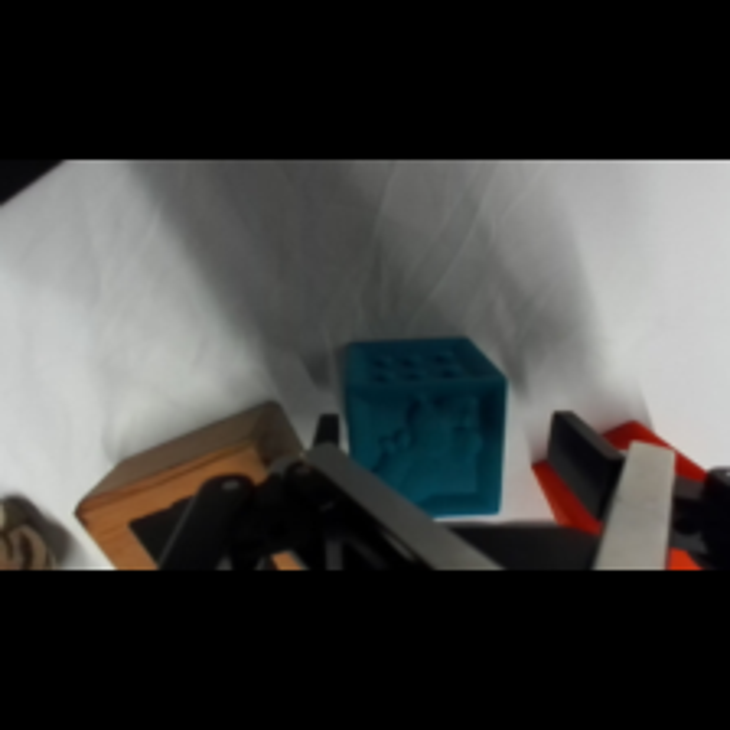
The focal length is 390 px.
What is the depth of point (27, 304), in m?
0.170
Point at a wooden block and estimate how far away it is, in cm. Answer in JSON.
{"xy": [246, 444], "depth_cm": 15.2}
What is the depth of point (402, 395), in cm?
13.3
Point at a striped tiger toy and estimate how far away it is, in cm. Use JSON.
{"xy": [21, 545], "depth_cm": 18.5}
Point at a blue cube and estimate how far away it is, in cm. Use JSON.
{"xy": [425, 415], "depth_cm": 13.4}
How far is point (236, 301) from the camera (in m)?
0.169
